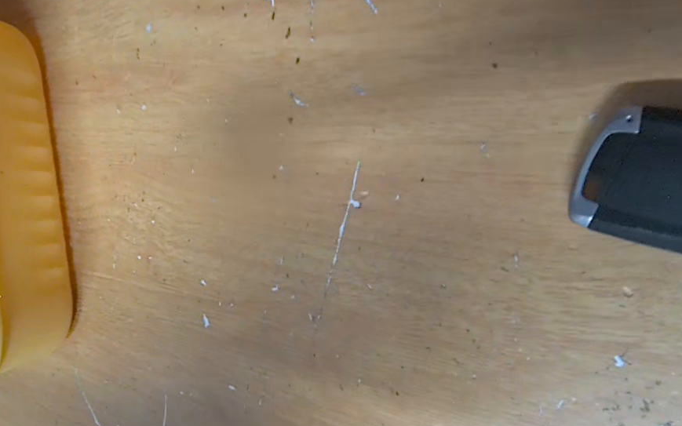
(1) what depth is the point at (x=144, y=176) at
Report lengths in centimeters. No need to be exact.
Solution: 31 cm
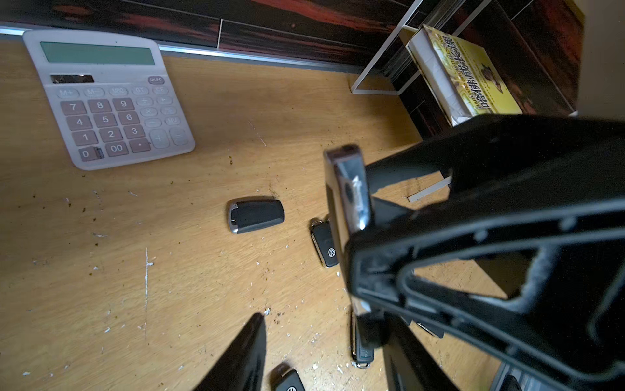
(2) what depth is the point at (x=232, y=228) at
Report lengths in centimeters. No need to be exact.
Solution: 28 cm
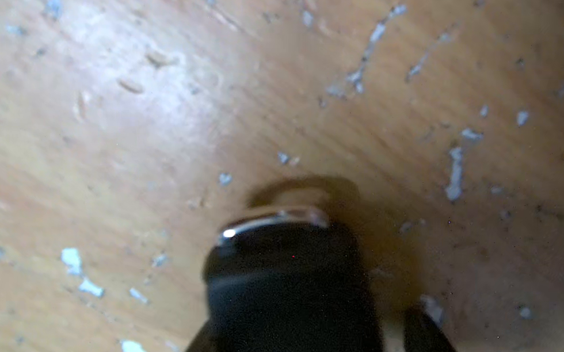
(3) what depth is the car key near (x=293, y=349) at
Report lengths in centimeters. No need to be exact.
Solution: 8 cm
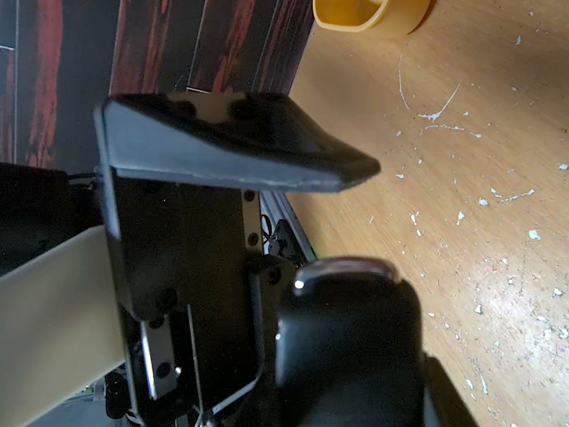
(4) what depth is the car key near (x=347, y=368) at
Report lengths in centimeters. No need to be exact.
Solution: 8 cm
